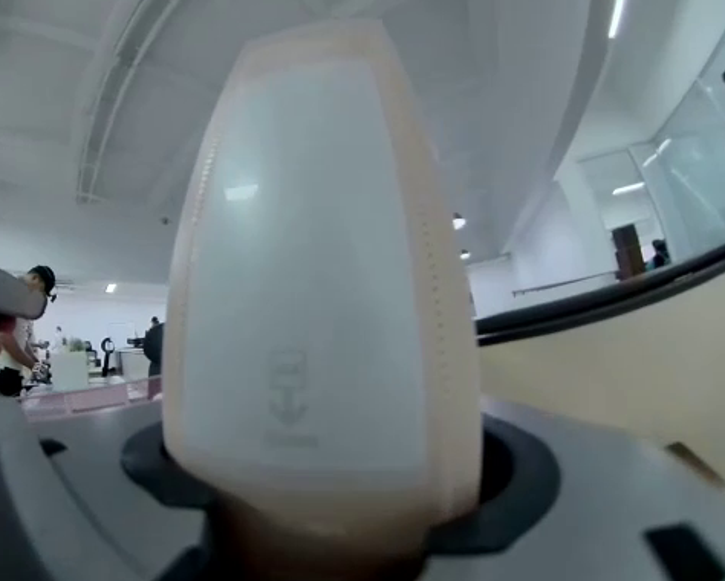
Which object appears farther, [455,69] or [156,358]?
[455,69]

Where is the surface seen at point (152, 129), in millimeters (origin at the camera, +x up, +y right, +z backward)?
(1944, -2523, -1729)

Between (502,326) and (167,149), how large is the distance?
385.1 cm

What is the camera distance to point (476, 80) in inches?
83.77

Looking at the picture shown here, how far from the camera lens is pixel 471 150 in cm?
339.9

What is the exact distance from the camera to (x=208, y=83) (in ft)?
5.07

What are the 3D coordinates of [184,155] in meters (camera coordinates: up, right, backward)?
(1.876, -2.461, -2.339)

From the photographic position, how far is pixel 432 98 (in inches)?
94.46

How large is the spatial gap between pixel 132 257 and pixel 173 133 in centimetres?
239.2

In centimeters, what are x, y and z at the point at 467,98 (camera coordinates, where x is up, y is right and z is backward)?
(251.4, 148.4, -240.8)

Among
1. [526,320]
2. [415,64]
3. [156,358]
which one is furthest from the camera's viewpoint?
[415,64]

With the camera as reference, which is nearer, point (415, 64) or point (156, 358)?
point (156, 358)

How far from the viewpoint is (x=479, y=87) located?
7.356 feet

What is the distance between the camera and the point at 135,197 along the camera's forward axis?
264.8 centimetres

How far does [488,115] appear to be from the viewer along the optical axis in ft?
8.31

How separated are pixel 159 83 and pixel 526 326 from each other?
327.4 cm

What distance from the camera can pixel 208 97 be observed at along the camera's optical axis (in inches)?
67.10

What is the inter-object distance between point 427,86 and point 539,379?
329.2cm

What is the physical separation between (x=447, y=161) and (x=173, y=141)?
4.27 metres

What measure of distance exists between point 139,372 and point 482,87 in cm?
479.0

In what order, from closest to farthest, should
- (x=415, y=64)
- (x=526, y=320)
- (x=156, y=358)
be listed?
(x=526, y=320), (x=156, y=358), (x=415, y=64)

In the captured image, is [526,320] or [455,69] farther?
[455,69]

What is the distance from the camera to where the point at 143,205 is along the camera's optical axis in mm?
2887
